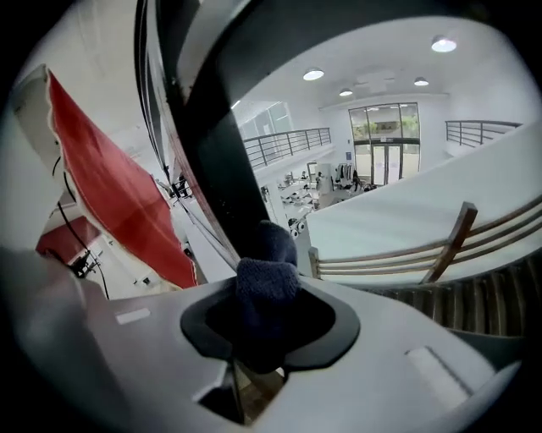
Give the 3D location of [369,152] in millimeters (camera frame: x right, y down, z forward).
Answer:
(5032, -3179, 5509)

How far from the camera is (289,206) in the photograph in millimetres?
4858

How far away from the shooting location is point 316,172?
7.97 m

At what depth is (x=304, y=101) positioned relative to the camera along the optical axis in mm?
4430

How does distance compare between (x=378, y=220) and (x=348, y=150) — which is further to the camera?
(x=348, y=150)

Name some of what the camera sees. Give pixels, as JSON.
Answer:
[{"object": "cloth", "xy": [267, 275]}, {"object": "black handrail", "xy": [216, 161]}]

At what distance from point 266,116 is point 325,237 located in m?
5.56

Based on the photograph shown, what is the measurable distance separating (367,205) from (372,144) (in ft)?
21.20

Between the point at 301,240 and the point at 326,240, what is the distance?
2327 mm

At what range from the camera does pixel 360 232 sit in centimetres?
159.4

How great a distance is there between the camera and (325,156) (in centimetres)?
713.0

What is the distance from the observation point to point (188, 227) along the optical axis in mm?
1324

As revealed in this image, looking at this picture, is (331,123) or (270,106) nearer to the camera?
(270,106)

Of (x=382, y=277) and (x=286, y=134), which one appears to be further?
(x=286, y=134)

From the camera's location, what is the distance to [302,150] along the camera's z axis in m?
5.01

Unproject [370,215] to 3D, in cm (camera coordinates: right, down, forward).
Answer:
(119.4, 3.5, 138.0)

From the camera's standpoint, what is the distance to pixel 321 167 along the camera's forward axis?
7518 mm

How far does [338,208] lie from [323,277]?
198.0cm
